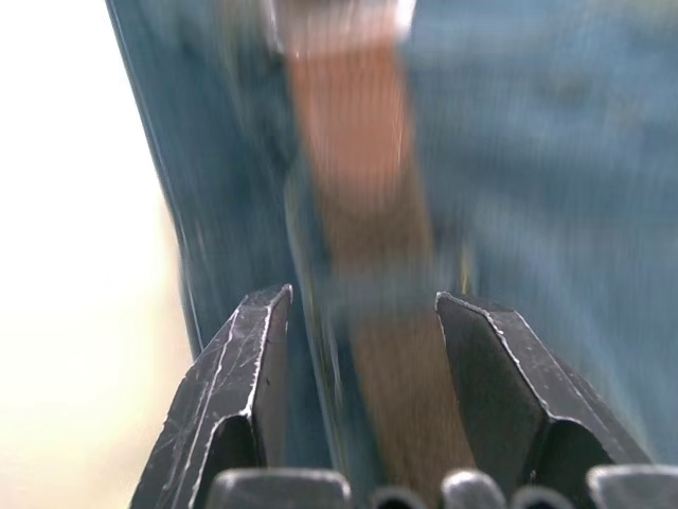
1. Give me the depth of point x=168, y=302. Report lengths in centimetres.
about 13.8 cm
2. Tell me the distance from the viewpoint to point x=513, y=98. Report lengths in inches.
about 7.3 in
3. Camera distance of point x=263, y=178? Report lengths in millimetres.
about 145 mm
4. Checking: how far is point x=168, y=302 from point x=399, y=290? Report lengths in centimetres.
about 7.7 cm
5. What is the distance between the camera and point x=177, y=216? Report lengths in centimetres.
about 15.0 cm
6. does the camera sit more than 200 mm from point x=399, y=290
no
